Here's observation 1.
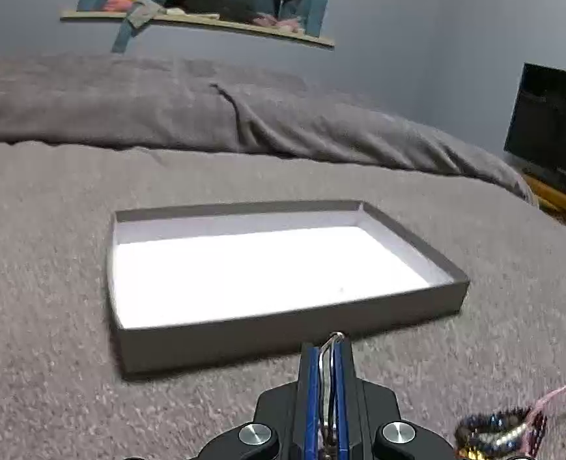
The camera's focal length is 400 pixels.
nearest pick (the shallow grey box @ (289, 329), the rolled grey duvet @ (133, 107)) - The shallow grey box
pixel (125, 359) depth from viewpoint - 224 mm
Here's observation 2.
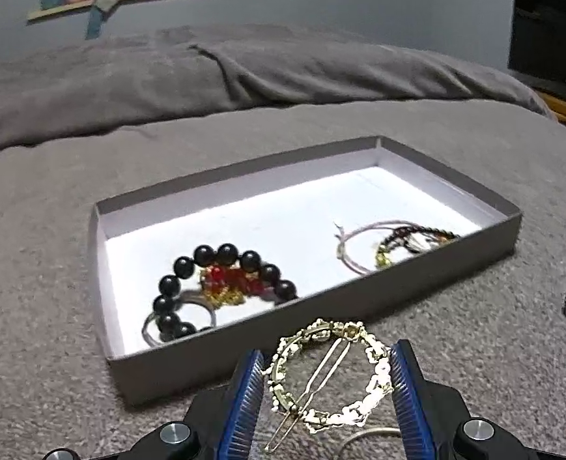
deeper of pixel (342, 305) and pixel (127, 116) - Pixel (127, 116)
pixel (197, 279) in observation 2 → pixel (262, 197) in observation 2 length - 125 mm
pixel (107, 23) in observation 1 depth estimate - 1867 mm
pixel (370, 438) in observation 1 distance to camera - 75 mm
